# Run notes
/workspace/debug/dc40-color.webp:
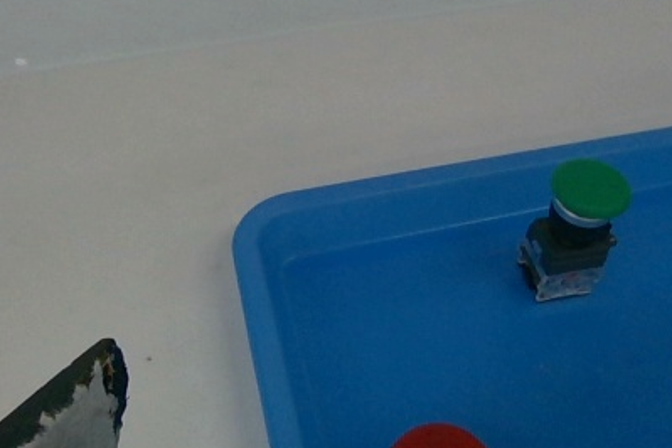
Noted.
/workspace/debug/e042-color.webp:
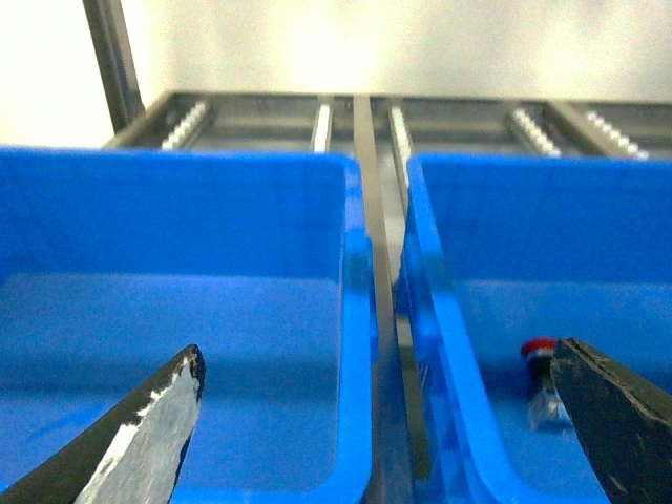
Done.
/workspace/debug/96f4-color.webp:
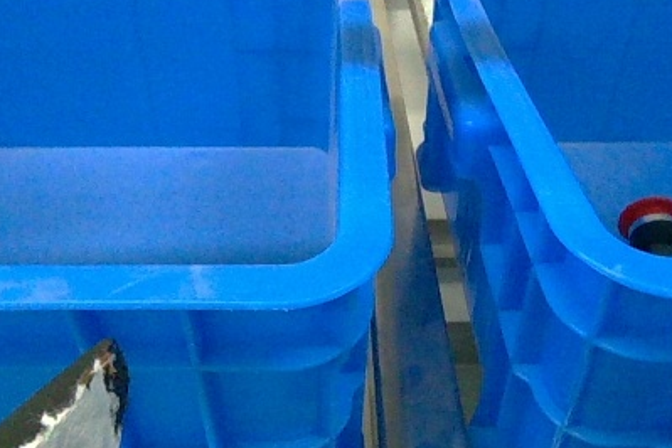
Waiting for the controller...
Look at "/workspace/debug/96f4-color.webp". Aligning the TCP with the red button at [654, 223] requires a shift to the right.
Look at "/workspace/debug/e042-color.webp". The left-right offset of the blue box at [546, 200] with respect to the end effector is 19.2 cm right.
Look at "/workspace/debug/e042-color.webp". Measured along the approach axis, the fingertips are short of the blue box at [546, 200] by 32.2 cm.
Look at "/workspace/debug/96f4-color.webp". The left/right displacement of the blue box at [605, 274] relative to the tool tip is 5.3 cm right.
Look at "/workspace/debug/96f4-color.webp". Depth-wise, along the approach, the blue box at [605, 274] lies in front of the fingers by 6.2 cm.
